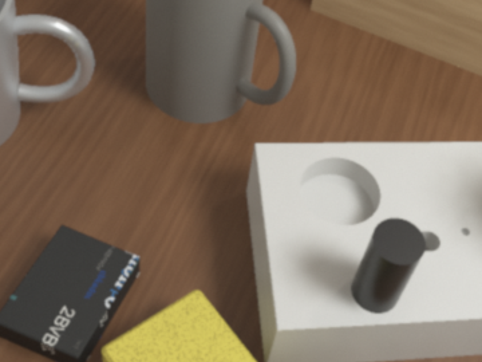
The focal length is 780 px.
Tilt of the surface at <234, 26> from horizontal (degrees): 90 degrees
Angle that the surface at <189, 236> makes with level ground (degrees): 0 degrees
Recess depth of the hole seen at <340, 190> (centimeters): 1.7 centimetres
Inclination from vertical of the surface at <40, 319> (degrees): 90 degrees
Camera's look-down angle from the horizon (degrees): 54 degrees
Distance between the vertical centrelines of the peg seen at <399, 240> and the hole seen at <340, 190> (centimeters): 6.4 centimetres
